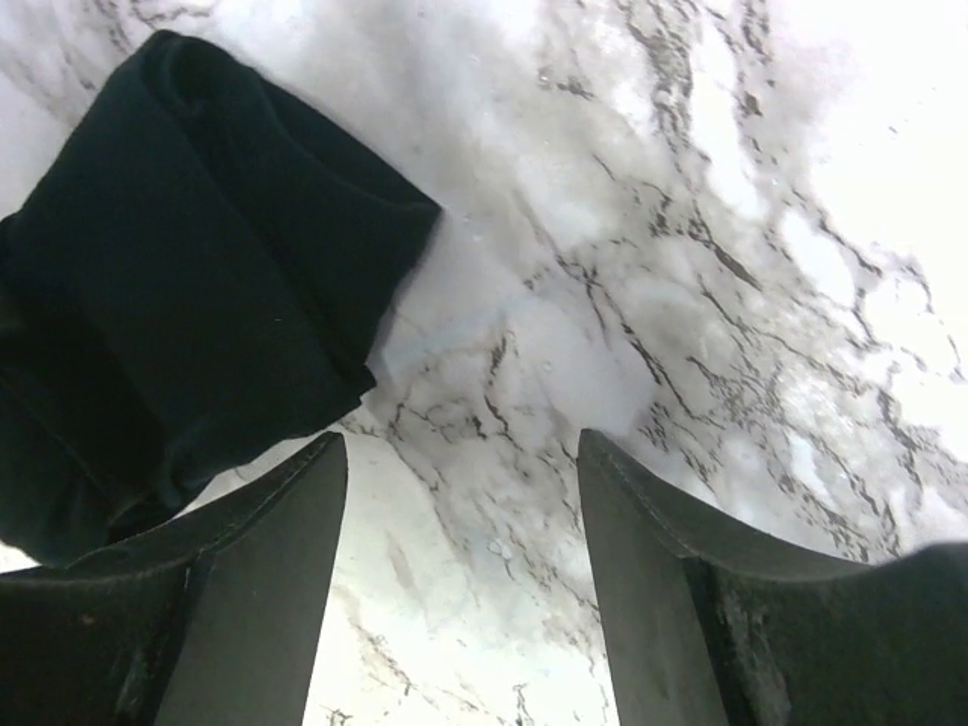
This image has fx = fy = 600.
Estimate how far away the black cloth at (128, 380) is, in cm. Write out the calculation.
True size ≈ 13.0 cm
Edge pixels: (7, 542), (326, 118)
Size in the image = sqrt((326 - 7)^2 + (542 - 118)^2) = 531 px
Depth = focal length * true size / size in the image = 600 * 13.0 / 531 = 14.7 cm
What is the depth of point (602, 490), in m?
0.126
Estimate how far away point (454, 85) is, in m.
0.134
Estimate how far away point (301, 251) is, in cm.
14.6
